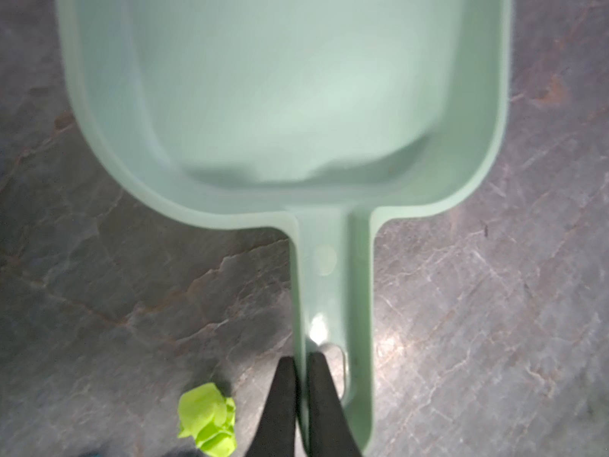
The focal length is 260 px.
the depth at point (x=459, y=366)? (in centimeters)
13.4
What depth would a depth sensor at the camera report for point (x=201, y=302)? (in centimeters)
11.2
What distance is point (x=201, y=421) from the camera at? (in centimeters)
10.1
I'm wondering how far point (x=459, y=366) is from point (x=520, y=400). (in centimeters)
4.1
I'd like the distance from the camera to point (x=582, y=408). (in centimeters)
14.8
